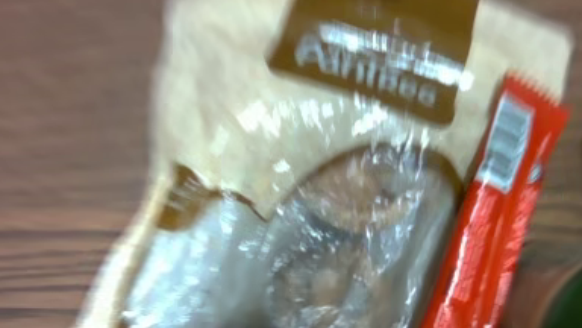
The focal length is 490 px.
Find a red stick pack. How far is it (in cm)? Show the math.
Position in the image: (459, 327)
Edges: (438, 277), (504, 299)
Apparent size = √((504 - 438)² + (299 - 277)²) = 70 px
Real size ≈ 2.5 cm
Depth = focal length · real size / apparent size = 490 · 2.5 / 70 = 17.5 cm
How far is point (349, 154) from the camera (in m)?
0.175
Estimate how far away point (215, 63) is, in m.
0.173
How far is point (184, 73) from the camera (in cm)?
17.7
